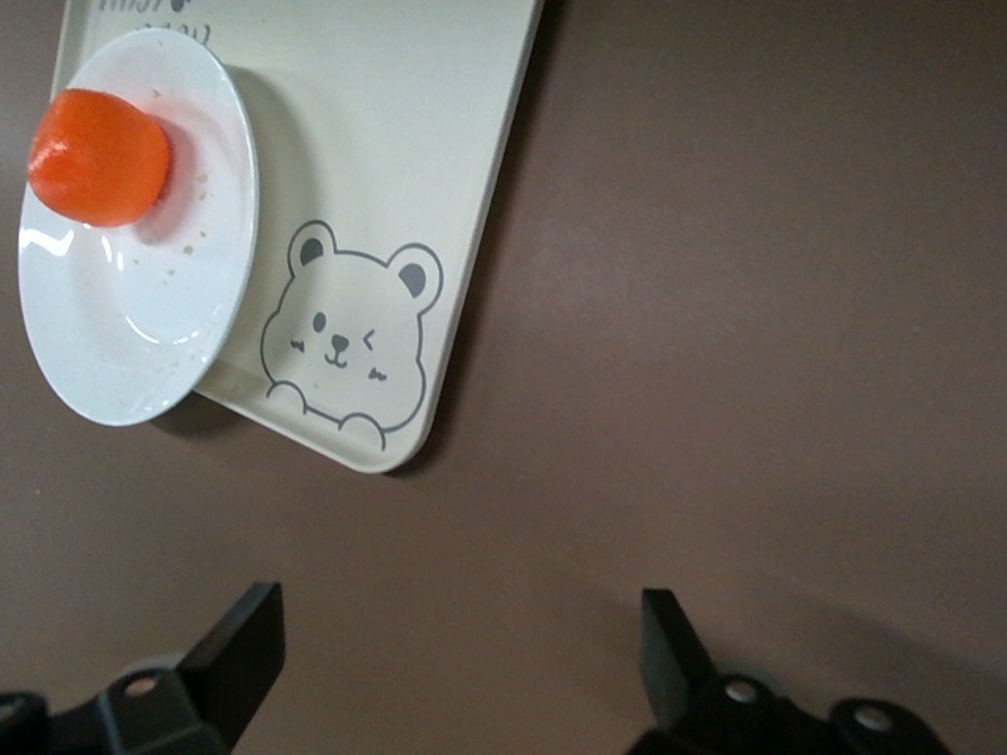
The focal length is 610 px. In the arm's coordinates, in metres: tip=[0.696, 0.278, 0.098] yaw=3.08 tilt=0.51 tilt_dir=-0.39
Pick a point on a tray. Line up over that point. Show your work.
Tray: at (379, 101)
Spot straight below the gripper: (588, 533)
Gap right in the image: about -0.107 m
Gap up in the image: about 0.207 m
Image right, in the arm's axes = (cos(yaw), sin(yaw)) = (cos(3.08), sin(3.08)) = (-0.998, 0.062)
Image up, in the arm's axes = (-sin(yaw), cos(yaw)) = (-0.062, -0.998)
Move = gap right * image right + gap up * image up = -0.107 * (-0.998, 0.062) + 0.207 * (-0.062, -0.998) = (0.094, -0.213) m
Target = tip + move = (0.696, 0.278) + (0.094, -0.213) = (0.790, 0.065) m
Length of the move = sqrt(0.094^2 + (-0.213)^2) = 0.233 m
Lined up to begin with (within 0.02 m)? 0.233 >= 0.02, so no
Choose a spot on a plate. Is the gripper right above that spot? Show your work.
Plate: at (128, 305)
Spot straight below the gripper: (588, 533)
Gap right in the image: about -0.303 m
Gap up in the image: about 0.120 m
Image right, in the arm's axes = (cos(yaw), sin(yaw)) = (cos(3.08), sin(3.08)) = (-0.998, 0.062)
Image up, in the arm's axes = (-sin(yaw), cos(yaw)) = (-0.062, -0.998)
Move = gap right * image right + gap up * image up = -0.303 * (-0.998, 0.062) + 0.120 * (-0.062, -0.998) = (0.295, -0.139) m
Target = tip + move = (0.696, 0.278) + (0.295, -0.139) = (0.991, 0.139) m
Length of the move = sqrt(0.295^2 + (-0.139)^2) = 0.326 m
Lined up (within 0.02 m)? 0.326 >= 0.02, so no
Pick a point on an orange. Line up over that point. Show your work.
Orange: at (99, 161)
Spot straight below the gripper: (588, 533)
Gap right in the image: about -0.260 m
Gap up in the image: about 0.190 m
Image right, in the arm's axes = (cos(yaw), sin(yaw)) = (cos(3.08), sin(3.08)) = (-0.998, 0.062)
Image up, in the arm's axes = (-sin(yaw), cos(yaw)) = (-0.062, -0.998)
Move = gap right * image right + gap up * image up = -0.260 * (-0.998, 0.062) + 0.190 * (-0.062, -0.998) = (0.248, -0.206) m
Target = tip + move = (0.696, 0.278) + (0.248, -0.206) = (0.944, 0.072) m
Length of the move = sqrt(0.248^2 + (-0.206)^2) = 0.322 m
Lined up to begin with (within 0.02 m)? 0.322 >= 0.02, so no
